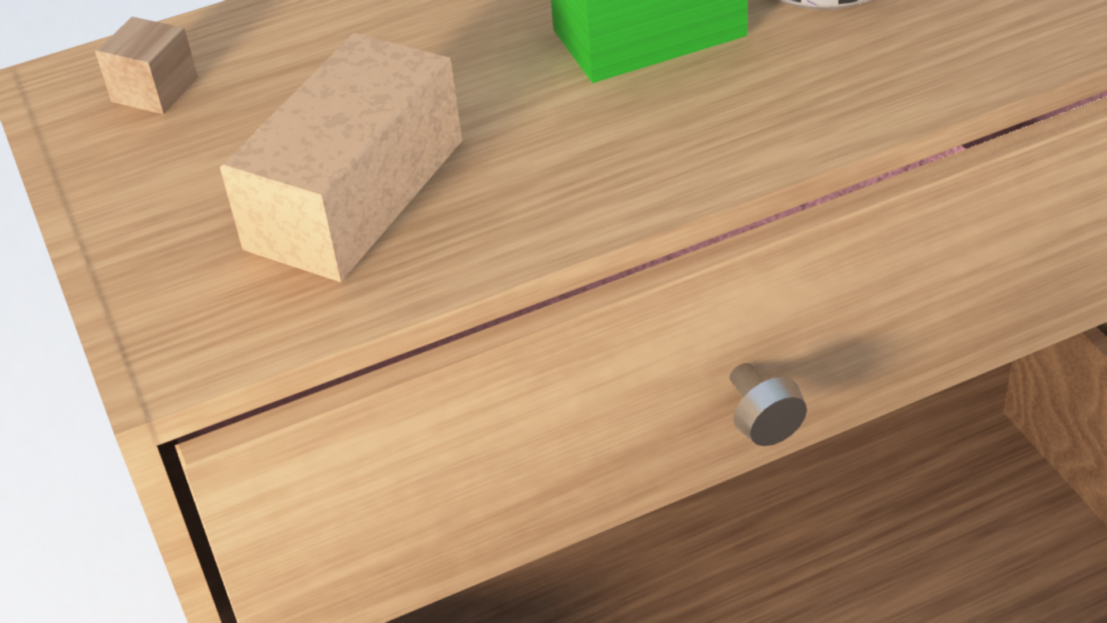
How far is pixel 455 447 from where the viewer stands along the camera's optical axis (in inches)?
22.97

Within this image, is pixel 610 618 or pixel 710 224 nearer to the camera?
pixel 710 224

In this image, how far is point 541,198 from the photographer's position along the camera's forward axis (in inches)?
23.42

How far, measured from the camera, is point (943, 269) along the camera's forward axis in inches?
25.18

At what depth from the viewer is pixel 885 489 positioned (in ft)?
2.710

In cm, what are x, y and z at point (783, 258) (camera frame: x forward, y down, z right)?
(59.5, -1.9, 8.3)

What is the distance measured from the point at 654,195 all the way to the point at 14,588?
59.1cm

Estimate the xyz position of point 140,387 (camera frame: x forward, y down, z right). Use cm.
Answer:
(54.2, 2.5, -13.5)

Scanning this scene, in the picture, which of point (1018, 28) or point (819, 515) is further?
point (819, 515)

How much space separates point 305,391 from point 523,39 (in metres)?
0.180

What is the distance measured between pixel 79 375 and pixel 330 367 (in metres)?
0.637

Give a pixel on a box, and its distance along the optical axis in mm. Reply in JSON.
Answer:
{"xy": [343, 156], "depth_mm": 557}

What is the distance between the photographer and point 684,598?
2.586ft

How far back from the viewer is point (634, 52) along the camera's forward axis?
639 mm

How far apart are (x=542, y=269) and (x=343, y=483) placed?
10.0 centimetres

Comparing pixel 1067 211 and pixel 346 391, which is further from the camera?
pixel 1067 211

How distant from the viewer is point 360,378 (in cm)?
55.6

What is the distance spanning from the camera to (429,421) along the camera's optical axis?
569mm
